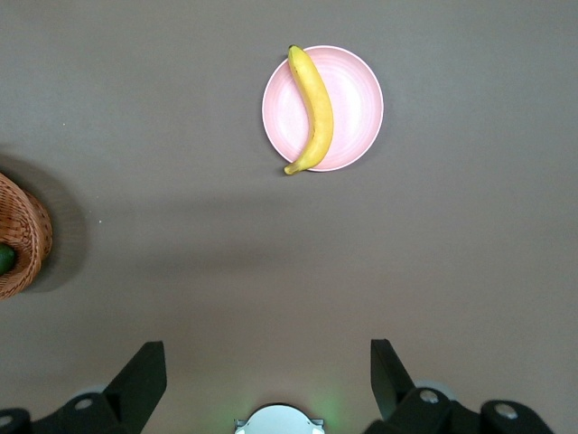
In camera coordinates, point [320, 30] has a depth of 0.56 meters.
The distance separating point [320, 30] and point [502, 37] is roughly 0.29 meters.
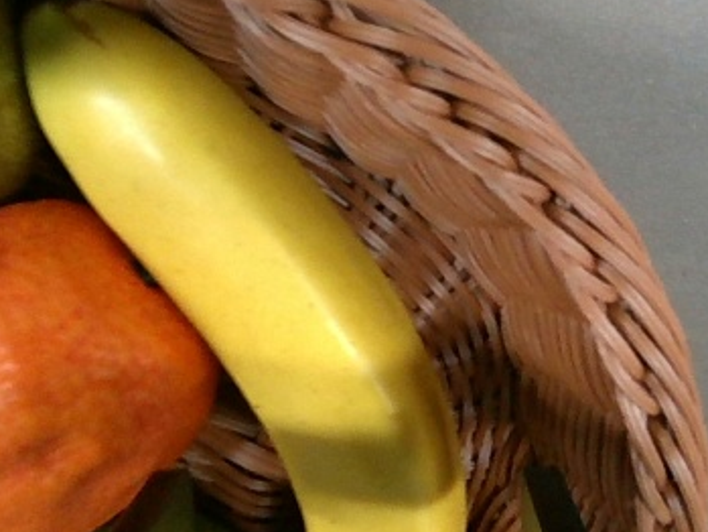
In camera coordinates, point [508, 88] has a depth of 0.12 meters.
The distance separating point [74, 502] and point [358, 313] is roughly 0.07 meters.
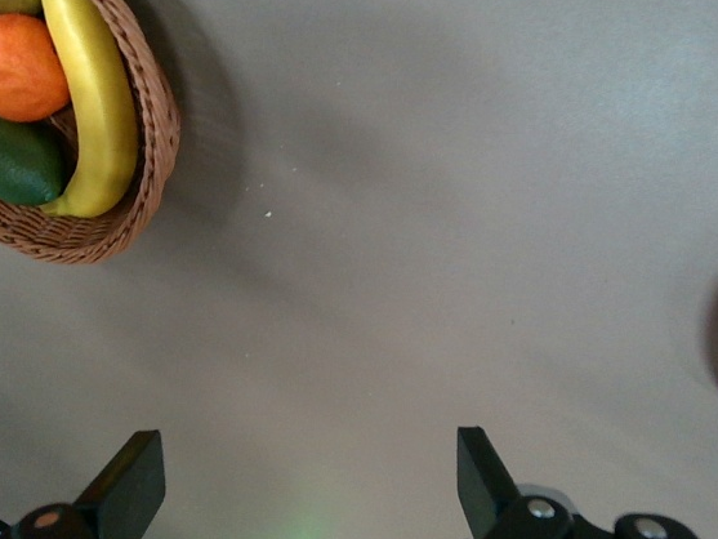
In camera coordinates, point [400, 498] has a depth of 0.51 meters.
The distance separating point [400, 498] and point [248, 57] is roughly 0.44 meters.
